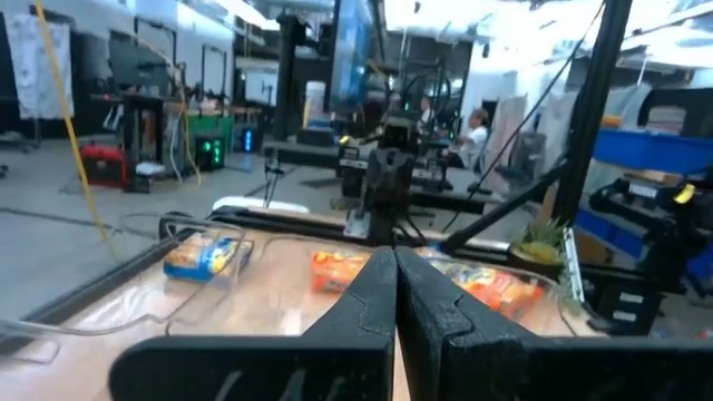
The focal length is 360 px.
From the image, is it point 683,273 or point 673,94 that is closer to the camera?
point 683,273

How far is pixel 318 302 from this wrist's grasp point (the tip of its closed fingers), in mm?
443

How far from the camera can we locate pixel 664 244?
0.76 m

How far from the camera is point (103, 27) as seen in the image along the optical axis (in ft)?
14.83

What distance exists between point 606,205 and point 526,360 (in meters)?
1.12

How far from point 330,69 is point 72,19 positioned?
199.47 inches

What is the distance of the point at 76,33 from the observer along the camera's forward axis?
434.6cm

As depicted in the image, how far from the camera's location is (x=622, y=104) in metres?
2.98

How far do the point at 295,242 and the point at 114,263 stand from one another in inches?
12.42

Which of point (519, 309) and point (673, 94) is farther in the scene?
point (673, 94)

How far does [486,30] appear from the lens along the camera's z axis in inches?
202.11

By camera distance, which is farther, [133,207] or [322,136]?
[133,207]

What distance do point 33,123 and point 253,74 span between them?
280.5 cm

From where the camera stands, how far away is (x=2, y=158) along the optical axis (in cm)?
408.6

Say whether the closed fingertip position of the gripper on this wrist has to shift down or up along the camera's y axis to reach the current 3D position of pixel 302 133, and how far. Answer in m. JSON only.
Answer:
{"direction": "up", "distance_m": 0.252}

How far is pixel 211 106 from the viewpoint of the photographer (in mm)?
4896

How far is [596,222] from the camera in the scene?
280.5 cm

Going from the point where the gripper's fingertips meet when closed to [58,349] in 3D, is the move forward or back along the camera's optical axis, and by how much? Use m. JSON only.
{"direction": "forward", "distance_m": 0.255}

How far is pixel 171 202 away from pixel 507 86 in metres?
4.57

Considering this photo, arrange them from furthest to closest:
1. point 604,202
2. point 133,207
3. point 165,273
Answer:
1. point 133,207
2. point 604,202
3. point 165,273

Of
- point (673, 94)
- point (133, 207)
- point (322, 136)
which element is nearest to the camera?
point (322, 136)

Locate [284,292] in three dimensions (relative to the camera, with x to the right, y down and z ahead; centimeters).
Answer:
(-11.3, 13.4, 54.5)

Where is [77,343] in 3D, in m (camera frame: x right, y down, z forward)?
(-0.296, 0.147, 0.375)

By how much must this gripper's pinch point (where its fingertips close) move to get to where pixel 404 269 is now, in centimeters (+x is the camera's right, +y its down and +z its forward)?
(0.1, -0.3, -2.2)

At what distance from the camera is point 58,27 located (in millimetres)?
4139

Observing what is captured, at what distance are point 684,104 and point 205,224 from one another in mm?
3230

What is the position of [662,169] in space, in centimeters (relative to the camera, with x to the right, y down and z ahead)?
(199.7, -22.1, 235.2)
